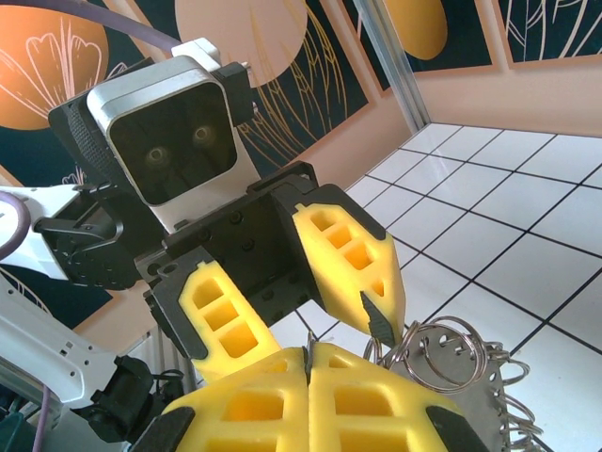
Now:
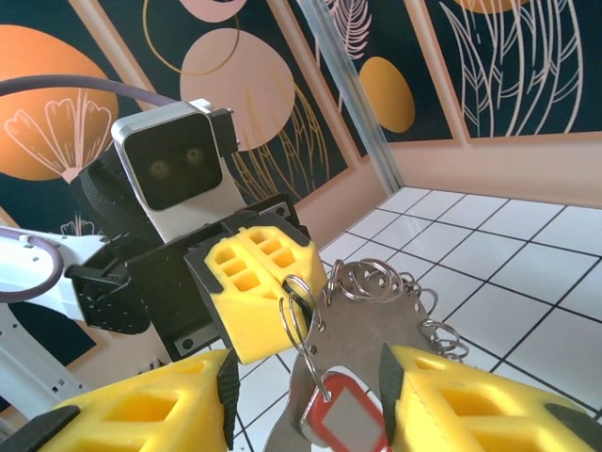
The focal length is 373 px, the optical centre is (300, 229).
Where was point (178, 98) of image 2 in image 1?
[175, 32]
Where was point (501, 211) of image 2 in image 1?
[546, 149]
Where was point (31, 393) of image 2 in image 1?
[40, 358]
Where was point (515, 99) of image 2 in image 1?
[578, 9]
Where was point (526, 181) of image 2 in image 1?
[578, 112]
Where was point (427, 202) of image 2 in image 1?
[457, 141]
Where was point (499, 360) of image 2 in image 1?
[541, 321]
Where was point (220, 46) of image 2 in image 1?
out of view
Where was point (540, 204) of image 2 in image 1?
[594, 140]
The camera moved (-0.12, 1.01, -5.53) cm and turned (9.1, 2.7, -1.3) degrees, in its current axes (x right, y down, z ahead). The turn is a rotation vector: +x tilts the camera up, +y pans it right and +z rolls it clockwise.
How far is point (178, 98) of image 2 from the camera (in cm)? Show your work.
Same point in image 1: (175, 32)
Lens distortion: small
Without the rotation = (175, 32) rotated by (-9.1, -2.7, 1.3) degrees = (168, 97)
Shift in x = 168 - 178 = -10 px
Pixels from centre = 168 - 300 = -132 px
Depth = (focal length × move right - pixels from centre × move ahead) / shift = (373 × (-0.12) - (-132) × (-5.53)) / (-10) = (-44.76 - 729.96) / (-10) = -774.72 / (-10) = 77.5 cm
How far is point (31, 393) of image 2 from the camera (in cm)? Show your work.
Same point in image 1: (40, 358)
Lens distortion: small
Without the rotation = (40, 358) rotated by (-9.1, -2.7, 1.3) degrees = (-11, 428)
Shift in x = -11 - 31 = -42 px
Pixels from centre = -11 - 300 = -311 px
Depth = (focal length × move right - pixels from centre × move ahead) / shift = (373 × (-0.12) - (-311) × (-5.53)) / (-42) = (-44.76 - 1719.83) / (-42) = -1764.59 / (-42) = 42.0 cm
